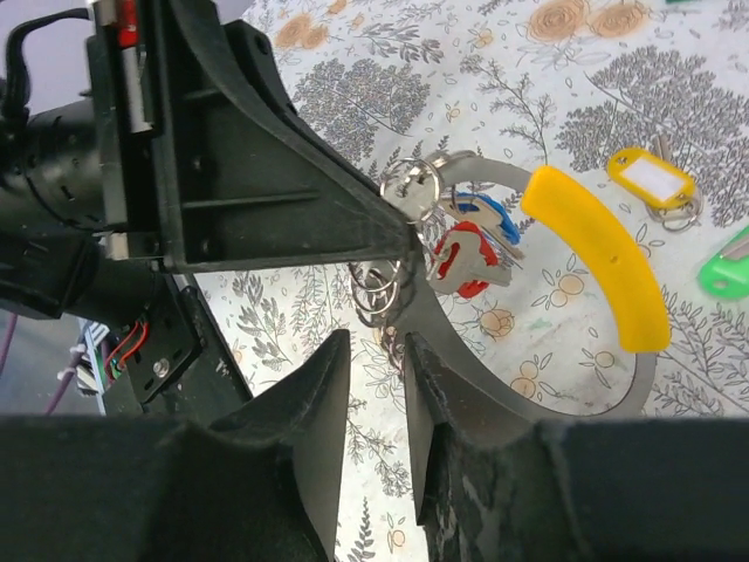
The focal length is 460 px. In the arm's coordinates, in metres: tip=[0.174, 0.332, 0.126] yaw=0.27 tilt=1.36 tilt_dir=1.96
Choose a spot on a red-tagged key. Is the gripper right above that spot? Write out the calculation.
Red-tagged key: pixel (469, 289)
Where the gripper would land: (485, 406)
Gap right in the image: about 0.021 m (measured parallel to the ground, though from here the point appears left of the landing spot)
Gap up in the image: about 0.030 m
Image right, in the arm's axes = (cos(yaw), sin(yaw)) = (cos(0.27), sin(0.27)) = (0.964, 0.267)
Image up, in the arm's axes = (-sin(yaw), cos(yaw)) = (-0.267, 0.964)
Move = gap right * image right + gap up * image up = 0.021 * (0.964, 0.267) + 0.030 * (-0.267, 0.964) = (0.012, 0.035) m
New position = tip + move = (0.174, 0.332) + (0.012, 0.035) = (0.186, 0.367) m
Length of the move = sqrt(0.012^2 + 0.035^2) = 0.037 m
Lined up (within 0.02 m)? 0.037 >= 0.02, so no
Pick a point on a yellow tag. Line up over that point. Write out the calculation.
Yellow tag: pixel (644, 175)
Where the gripper would land: (485, 406)
Gap right in the image: about 0.100 m
Gap up in the image: about 0.108 m
Image right, in the arm's axes = (cos(yaw), sin(yaw)) = (cos(0.27), sin(0.27)) = (0.964, 0.267)
Image up, in the arm's axes = (-sin(yaw), cos(yaw)) = (-0.267, 0.964)
Move = gap right * image right + gap up * image up = 0.100 * (0.964, 0.267) + 0.108 * (-0.267, 0.964) = (0.068, 0.131) m
New position = tip + move = (0.174, 0.332) + (0.068, 0.131) = (0.242, 0.463) m
Length of the move = sqrt(0.068^2 + 0.131^2) = 0.148 m
Lined up before moving (within 0.02 m)? 0.148 >= 0.02, so no
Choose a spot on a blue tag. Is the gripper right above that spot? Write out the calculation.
Blue tag: pixel (510, 234)
Where the gripper would land: (485, 406)
Gap right in the image: about 0.038 m
Gap up in the image: about 0.058 m
Image right, in the arm's axes = (cos(yaw), sin(yaw)) = (cos(0.27), sin(0.27)) = (0.964, 0.267)
Image up, in the arm's axes = (-sin(yaw), cos(yaw)) = (-0.267, 0.964)
Move = gap right * image right + gap up * image up = 0.038 * (0.964, 0.267) + 0.058 * (-0.267, 0.964) = (0.021, 0.066) m
New position = tip + move = (0.174, 0.332) + (0.021, 0.066) = (0.195, 0.398) m
Length of the move = sqrt(0.021^2 + 0.066^2) = 0.069 m
Lined up (within 0.02 m)? 0.069 >= 0.02, so no
